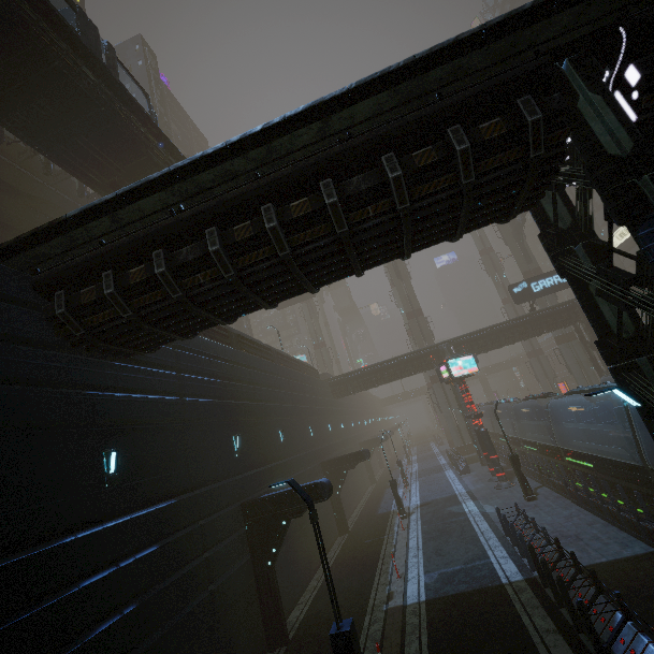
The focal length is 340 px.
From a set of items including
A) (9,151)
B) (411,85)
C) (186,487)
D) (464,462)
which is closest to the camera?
(411,85)

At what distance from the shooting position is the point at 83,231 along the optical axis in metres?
7.82

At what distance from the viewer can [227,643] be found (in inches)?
418

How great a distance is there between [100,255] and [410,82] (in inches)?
296

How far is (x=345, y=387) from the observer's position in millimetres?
36119

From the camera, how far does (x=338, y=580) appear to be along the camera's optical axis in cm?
1629

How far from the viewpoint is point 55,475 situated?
297 inches

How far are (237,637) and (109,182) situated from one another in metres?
22.0

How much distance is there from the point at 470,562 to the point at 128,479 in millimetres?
13577

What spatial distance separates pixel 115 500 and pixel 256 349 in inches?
552

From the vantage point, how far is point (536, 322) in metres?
33.5

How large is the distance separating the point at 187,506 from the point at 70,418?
183 inches

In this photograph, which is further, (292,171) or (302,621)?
(302,621)

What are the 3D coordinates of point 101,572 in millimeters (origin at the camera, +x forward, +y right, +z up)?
(7605, -4971, -5427)

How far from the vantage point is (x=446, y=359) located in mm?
26094

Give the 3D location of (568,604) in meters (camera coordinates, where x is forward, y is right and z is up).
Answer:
(8.77, 6.26, -7.17)

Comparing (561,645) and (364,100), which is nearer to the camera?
(364,100)

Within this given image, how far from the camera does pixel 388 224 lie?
7.42 meters

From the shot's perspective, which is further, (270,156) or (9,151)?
(9,151)

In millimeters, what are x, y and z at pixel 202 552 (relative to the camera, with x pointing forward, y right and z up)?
(10939, -3957, -7181)

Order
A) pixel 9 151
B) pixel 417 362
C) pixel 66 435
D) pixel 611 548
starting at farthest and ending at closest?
pixel 417 362 > pixel 9 151 > pixel 611 548 > pixel 66 435

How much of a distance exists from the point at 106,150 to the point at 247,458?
17177 mm

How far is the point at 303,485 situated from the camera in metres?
13.0
